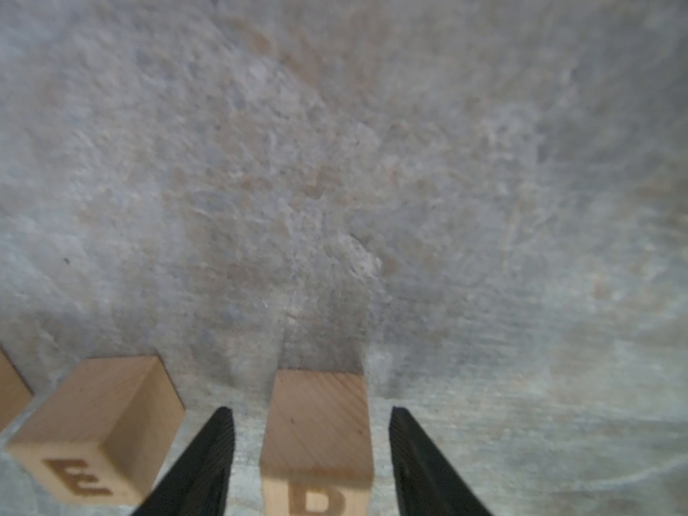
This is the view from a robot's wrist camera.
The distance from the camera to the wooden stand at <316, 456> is 7.6 centimetres.
